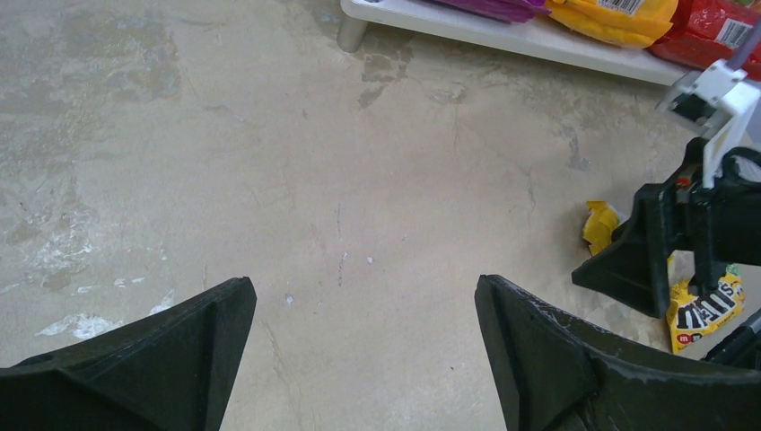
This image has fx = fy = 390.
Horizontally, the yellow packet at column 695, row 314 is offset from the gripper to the right.
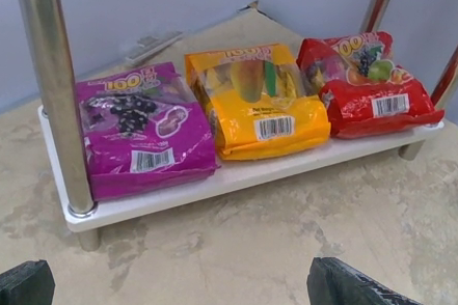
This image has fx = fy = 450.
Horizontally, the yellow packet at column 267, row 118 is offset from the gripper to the right.
